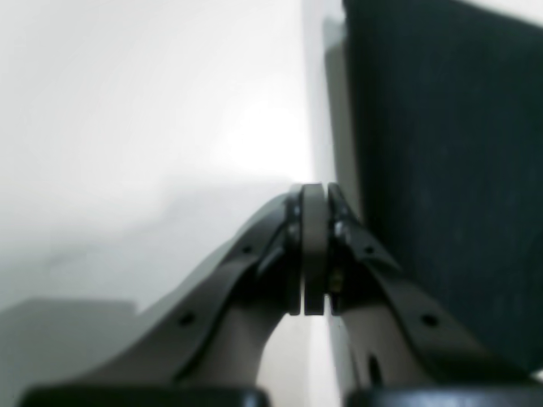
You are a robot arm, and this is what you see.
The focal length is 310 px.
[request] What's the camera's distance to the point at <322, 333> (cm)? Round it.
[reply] It's 12 cm away.
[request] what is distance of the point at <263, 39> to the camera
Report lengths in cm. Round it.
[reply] 12 cm from the camera.
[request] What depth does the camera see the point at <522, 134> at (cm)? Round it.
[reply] Around 13 cm.
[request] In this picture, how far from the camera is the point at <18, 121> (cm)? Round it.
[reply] I'd estimate 11 cm.
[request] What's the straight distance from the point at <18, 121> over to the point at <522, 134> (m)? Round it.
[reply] Close to 0.20 m.
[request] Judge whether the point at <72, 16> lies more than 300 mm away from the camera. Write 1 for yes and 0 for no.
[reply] 0
